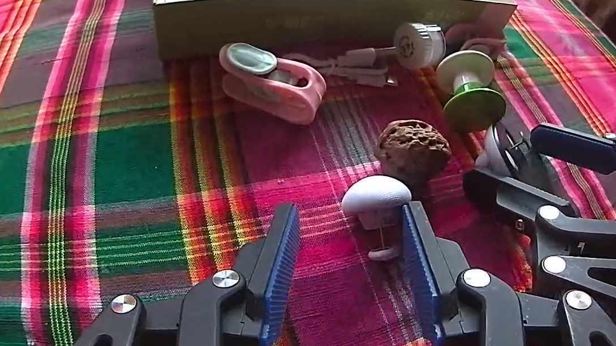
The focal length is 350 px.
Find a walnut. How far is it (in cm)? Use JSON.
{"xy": [412, 153], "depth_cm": 13.3}
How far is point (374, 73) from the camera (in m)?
0.179
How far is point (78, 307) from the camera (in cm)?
8.3
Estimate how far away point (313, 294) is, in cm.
11.2
